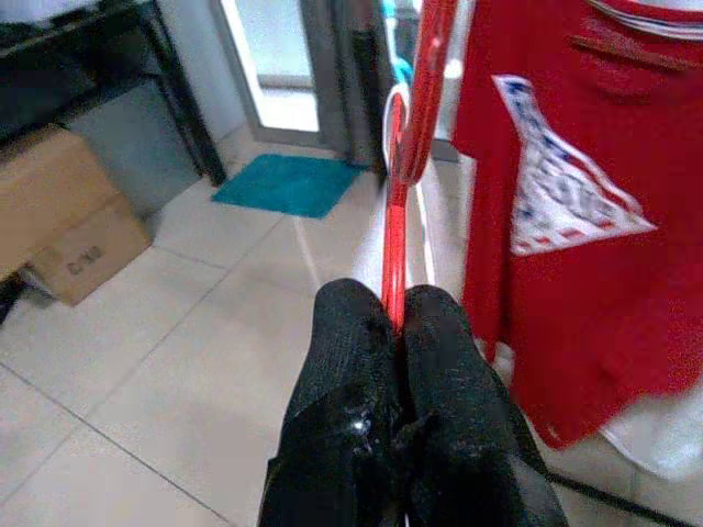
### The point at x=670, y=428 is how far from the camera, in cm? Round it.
approximately 48 centimeters

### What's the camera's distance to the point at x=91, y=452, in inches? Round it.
approximately 38 inches

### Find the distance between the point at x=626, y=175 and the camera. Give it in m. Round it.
approximately 0.35 meters

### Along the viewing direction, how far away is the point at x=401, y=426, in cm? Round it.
approximately 6 centimeters

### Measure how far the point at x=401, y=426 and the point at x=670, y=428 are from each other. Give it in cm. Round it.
approximately 56 centimeters

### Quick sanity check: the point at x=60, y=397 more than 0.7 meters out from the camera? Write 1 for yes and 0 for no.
1

